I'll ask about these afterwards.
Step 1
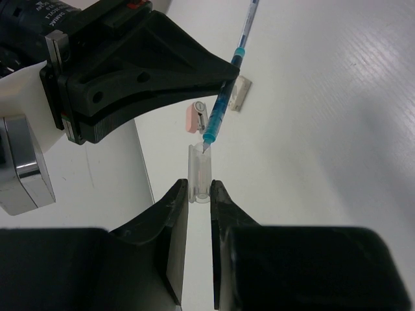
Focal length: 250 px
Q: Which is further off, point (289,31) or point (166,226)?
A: point (289,31)
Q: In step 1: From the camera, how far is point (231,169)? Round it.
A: 17 inches
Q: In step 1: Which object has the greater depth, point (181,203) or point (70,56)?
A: point (70,56)
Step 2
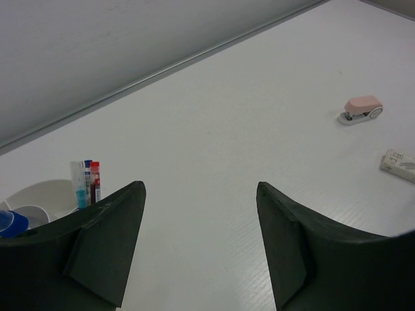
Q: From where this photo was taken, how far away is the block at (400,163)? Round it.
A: 14 inches
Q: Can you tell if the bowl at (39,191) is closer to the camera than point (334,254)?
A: no
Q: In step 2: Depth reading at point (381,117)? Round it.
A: 17 inches
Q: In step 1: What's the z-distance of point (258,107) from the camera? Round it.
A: 15 inches
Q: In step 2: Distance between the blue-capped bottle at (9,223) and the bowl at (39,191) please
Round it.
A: 3 inches
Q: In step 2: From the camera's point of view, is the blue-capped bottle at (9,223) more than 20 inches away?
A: no
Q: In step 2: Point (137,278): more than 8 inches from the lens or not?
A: yes
